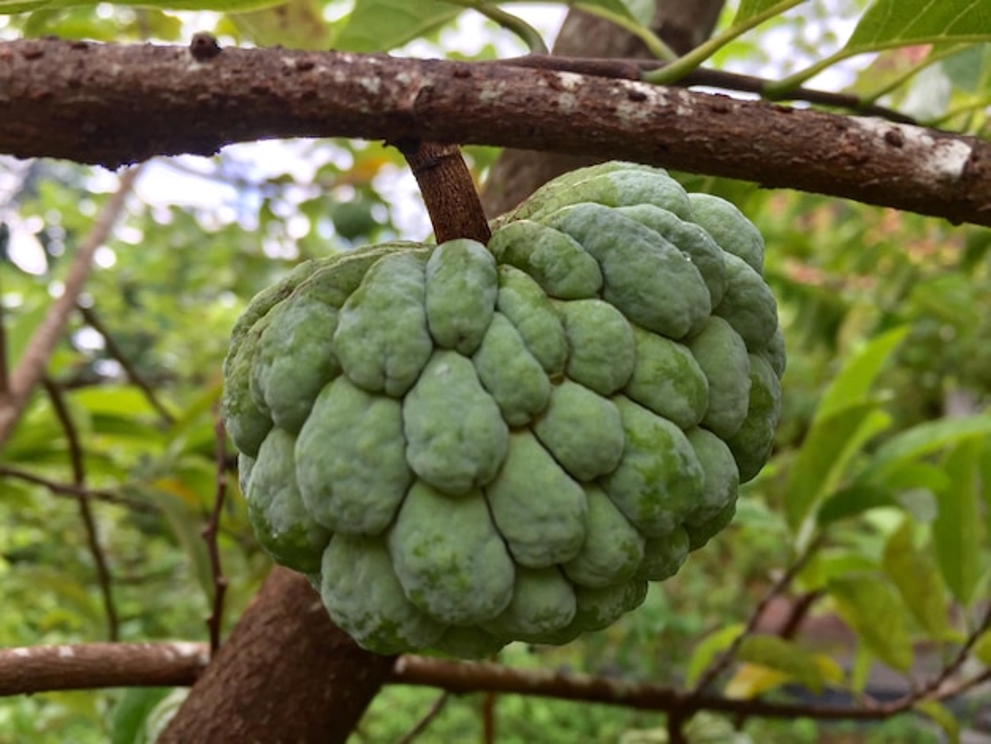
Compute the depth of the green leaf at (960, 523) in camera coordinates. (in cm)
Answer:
39.1
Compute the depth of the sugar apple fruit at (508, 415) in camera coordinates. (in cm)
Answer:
20.6
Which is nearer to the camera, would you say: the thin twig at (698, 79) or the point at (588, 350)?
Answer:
point at (588, 350)
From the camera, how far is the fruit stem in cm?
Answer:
23.0
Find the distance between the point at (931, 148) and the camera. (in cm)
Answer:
23.0
